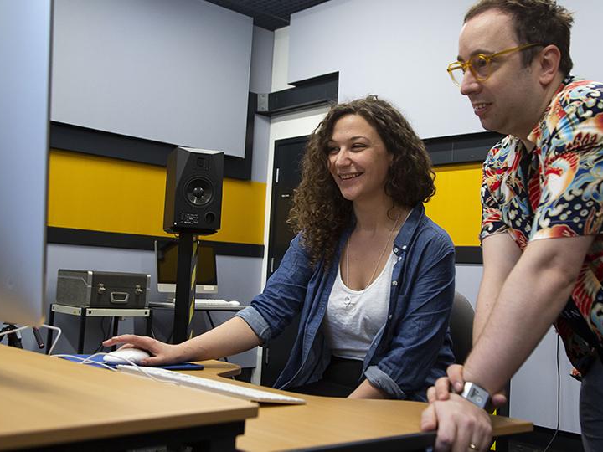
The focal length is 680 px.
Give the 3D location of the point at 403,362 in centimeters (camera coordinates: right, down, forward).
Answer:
(25, 34, 168)

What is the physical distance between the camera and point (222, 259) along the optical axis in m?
5.71

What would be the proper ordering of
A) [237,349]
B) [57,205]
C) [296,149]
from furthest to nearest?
[296,149], [57,205], [237,349]

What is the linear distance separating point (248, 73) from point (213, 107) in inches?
18.8

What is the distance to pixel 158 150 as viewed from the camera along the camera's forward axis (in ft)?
17.5

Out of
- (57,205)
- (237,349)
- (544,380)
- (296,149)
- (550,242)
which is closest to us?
(550,242)

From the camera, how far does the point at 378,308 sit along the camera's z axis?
5.95ft

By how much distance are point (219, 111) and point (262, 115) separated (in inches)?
21.2

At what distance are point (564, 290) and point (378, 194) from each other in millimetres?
936

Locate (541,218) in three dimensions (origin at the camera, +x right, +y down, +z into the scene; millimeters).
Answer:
(408, -14, 1149)

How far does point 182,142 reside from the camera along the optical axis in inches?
213

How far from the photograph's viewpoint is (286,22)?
5957 millimetres

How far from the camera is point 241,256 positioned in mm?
5869

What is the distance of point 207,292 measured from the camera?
17.4ft

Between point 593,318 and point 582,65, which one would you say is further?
point 582,65

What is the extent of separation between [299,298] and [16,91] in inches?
48.3

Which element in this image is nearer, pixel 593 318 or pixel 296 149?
pixel 593 318

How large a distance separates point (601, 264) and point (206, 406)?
2.49 feet

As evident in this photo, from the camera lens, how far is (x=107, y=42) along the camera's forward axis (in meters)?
5.01

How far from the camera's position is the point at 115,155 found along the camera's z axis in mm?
5093

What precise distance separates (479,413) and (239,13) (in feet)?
16.9

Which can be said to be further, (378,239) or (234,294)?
(234,294)

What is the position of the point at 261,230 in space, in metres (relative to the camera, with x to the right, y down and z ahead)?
(-0.35, 0.04, 6.02)
